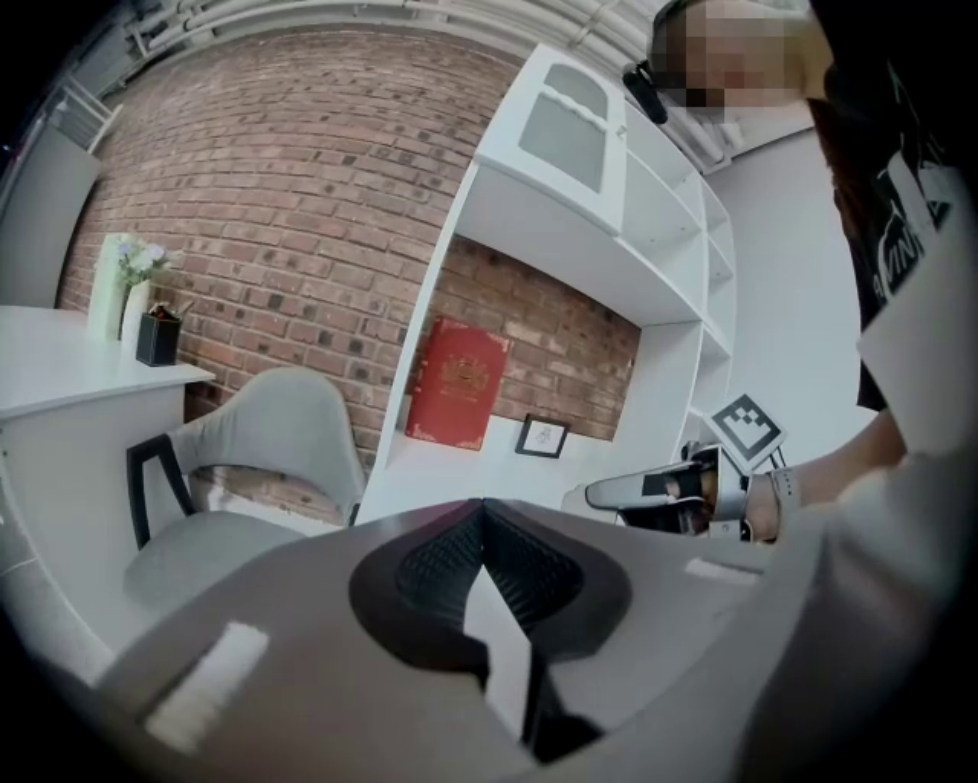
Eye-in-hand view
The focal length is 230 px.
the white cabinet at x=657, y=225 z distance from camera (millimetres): 580
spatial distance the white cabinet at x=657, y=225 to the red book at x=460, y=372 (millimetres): 830
